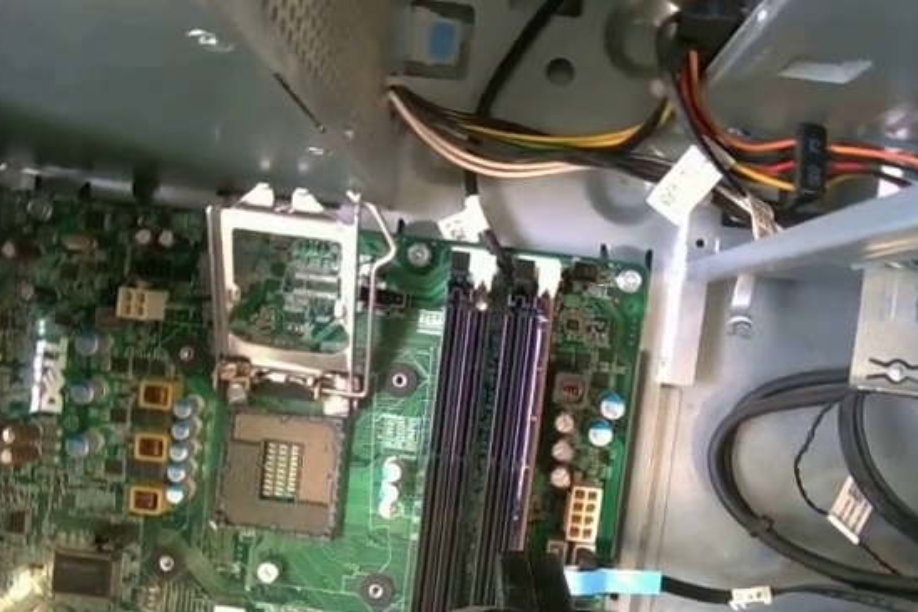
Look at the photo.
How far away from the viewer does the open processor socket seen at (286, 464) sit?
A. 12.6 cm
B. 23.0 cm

B

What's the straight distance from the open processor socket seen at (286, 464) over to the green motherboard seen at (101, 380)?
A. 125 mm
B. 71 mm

B

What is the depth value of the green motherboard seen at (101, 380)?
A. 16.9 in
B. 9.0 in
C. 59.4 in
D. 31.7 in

B

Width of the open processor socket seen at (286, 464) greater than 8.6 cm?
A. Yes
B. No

B

